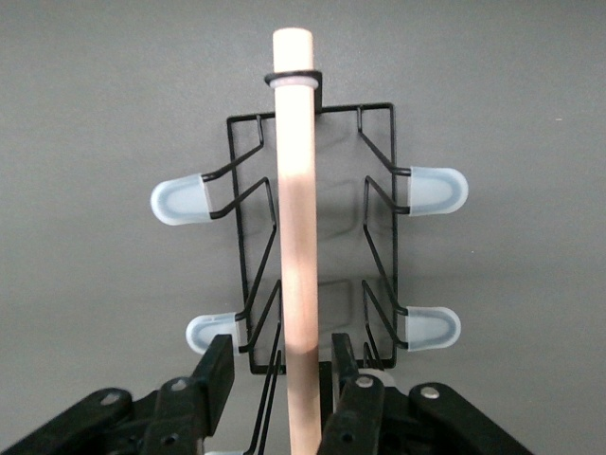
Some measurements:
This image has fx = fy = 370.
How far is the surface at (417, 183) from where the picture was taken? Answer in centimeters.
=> 15.4 cm
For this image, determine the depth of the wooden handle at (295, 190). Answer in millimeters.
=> 134 mm
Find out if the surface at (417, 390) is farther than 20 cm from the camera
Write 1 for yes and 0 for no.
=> 0
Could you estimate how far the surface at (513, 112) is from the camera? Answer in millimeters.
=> 288 mm
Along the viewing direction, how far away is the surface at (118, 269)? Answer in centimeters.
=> 32.8 cm
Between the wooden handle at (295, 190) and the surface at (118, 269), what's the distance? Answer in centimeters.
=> 25.9 cm
